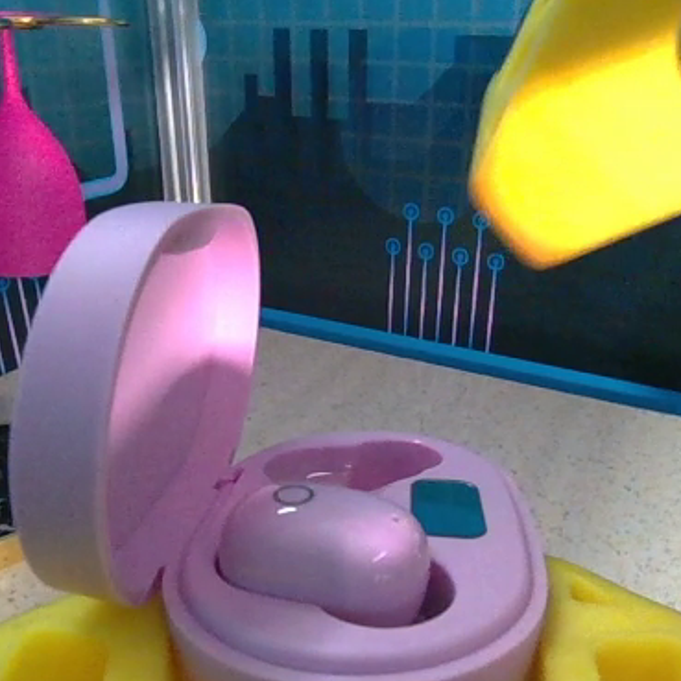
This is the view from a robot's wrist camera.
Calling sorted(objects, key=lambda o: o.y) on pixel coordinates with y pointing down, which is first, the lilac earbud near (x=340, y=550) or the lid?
The lid
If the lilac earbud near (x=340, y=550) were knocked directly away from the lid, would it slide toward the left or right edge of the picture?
Right
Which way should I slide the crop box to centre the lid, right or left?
Left
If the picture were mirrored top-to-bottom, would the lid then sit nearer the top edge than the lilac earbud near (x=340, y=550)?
No
